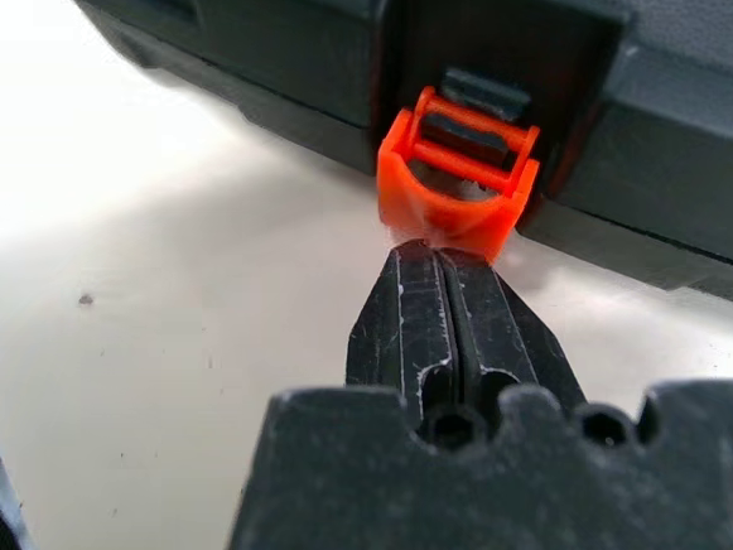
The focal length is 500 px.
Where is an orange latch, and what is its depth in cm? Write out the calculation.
Pixel: (477, 227)
Endpoints: (382, 147), (525, 202)
Size in pixels = sqrt((525 - 382)^2 + (202 - 147)^2) = 153 px
Actual size: about 2.6 cm
Distance = focal length * actual size / size in pixels = 500 * 2.6 / 153 = 8.5 cm
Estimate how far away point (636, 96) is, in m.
0.06
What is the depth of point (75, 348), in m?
0.11
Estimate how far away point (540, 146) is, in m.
0.09
